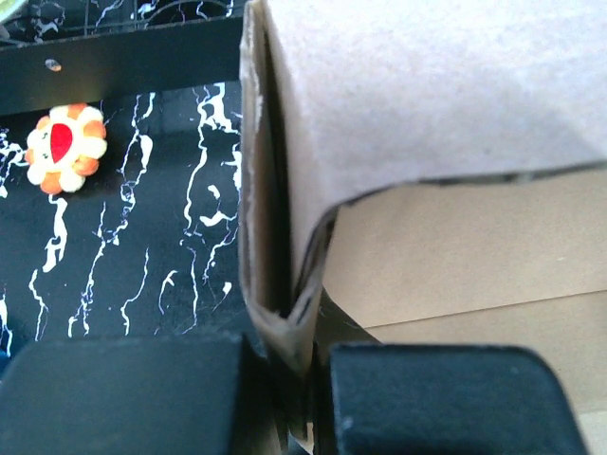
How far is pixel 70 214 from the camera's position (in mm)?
254

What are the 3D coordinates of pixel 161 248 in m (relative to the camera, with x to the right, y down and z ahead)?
(-0.094, 0.012, 0.242)

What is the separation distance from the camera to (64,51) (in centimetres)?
21.2

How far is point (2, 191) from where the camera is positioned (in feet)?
0.858

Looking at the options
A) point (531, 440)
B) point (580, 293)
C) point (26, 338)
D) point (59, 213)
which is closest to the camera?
point (531, 440)

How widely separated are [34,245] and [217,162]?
0.135m

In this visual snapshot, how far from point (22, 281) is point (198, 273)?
0.117 m

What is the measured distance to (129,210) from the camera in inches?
9.94

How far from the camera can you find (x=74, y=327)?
22.8 centimetres

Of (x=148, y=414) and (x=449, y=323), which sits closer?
(x=148, y=414)

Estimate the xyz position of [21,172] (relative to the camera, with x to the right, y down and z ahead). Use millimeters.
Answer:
(-206, -42, 266)

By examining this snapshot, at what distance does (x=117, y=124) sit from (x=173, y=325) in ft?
0.520

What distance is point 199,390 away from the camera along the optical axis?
0.103ft

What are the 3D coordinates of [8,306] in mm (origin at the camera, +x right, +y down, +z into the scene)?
(-190, 49, 235)

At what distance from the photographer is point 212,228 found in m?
0.245

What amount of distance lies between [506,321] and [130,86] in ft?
0.900

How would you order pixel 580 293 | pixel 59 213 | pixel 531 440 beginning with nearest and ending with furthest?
pixel 531 440 < pixel 580 293 < pixel 59 213

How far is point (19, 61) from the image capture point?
0.214m

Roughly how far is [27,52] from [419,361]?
0.270m

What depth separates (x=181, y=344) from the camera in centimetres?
3.5

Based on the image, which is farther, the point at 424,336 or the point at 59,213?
the point at 59,213

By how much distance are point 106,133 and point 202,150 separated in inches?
3.00

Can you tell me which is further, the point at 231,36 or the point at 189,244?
the point at 189,244
